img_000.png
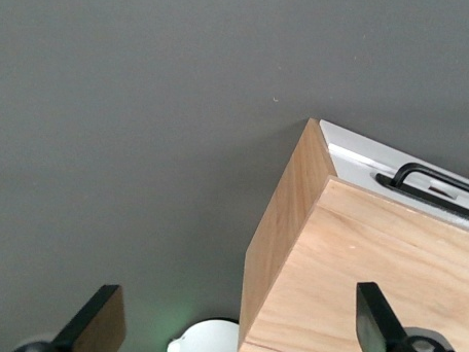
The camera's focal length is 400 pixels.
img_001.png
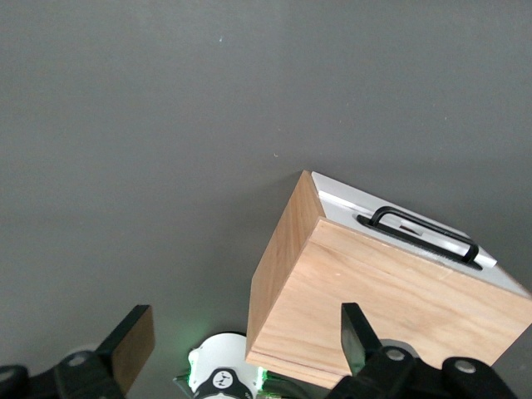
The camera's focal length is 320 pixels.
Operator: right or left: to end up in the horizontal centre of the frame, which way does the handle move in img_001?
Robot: left
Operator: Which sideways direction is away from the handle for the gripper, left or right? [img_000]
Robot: left
